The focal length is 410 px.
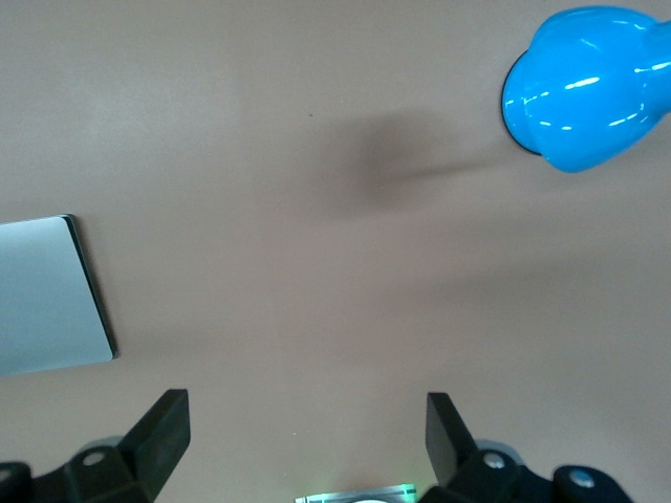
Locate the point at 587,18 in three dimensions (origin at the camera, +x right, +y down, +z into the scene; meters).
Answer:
(0.178, -0.168, 0.287)

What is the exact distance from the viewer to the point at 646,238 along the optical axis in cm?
56.0

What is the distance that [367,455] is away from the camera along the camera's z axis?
634 millimetres

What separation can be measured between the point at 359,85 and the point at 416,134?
9.5cm

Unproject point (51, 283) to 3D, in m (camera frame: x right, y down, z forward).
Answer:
(-0.386, 0.041, 0.542)

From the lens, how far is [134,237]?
0.54 metres

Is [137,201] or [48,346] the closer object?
[137,201]

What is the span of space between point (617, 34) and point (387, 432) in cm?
56.3

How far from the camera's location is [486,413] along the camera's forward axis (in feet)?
2.04

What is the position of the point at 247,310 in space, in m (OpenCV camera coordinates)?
(-0.126, 0.081, 0.568)

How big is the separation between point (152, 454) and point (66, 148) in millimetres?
519

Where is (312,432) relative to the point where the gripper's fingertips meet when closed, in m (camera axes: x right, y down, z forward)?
(-0.028, 0.215, 0.456)

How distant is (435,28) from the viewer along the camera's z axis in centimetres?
48.7

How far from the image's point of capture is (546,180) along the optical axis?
0.54 m

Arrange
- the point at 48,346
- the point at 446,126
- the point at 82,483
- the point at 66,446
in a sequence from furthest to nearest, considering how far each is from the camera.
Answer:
the point at 66,446, the point at 48,346, the point at 446,126, the point at 82,483

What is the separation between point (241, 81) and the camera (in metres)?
0.49

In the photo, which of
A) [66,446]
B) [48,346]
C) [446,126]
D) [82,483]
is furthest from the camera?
[66,446]

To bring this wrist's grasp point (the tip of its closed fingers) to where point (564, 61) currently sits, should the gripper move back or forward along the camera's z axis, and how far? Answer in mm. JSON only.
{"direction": "forward", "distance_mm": 124}

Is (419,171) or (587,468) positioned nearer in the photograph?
(587,468)

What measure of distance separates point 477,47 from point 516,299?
339 millimetres

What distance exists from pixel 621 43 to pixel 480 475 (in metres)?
0.31

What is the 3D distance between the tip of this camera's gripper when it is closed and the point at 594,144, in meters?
0.28

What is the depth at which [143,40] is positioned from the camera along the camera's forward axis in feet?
1.57

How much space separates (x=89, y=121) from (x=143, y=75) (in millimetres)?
89

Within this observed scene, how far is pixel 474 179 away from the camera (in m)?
0.53

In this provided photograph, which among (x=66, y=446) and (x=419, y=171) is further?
(x=66, y=446)

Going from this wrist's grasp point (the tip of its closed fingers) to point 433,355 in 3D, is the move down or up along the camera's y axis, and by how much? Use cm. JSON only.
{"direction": "down", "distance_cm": 9.1}
